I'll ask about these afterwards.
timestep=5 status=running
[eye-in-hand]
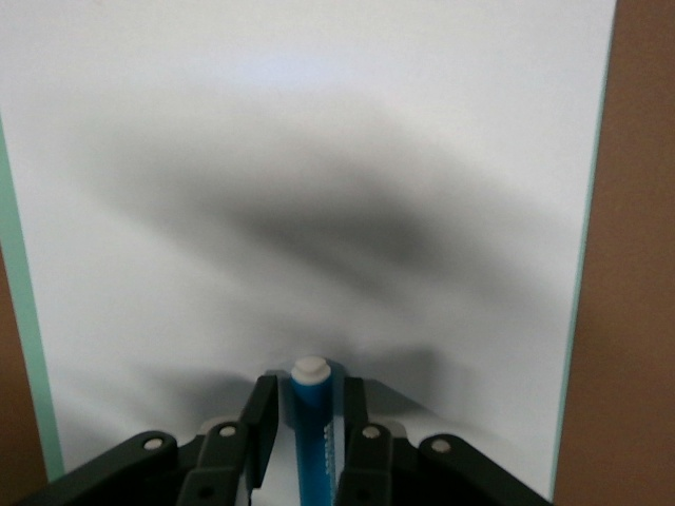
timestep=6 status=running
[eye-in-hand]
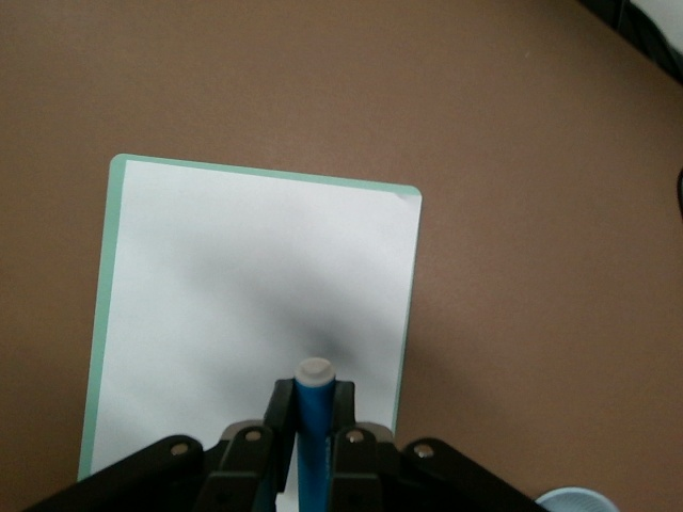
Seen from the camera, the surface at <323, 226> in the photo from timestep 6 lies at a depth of 293 millimetres.
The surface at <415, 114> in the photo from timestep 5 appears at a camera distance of 141 millimetres.
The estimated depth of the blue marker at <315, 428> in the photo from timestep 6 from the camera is 156 millimetres.
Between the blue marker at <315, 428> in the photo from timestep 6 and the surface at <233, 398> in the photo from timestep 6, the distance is 158 millimetres.
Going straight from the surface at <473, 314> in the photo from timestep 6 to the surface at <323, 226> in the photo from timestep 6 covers 124 millimetres.
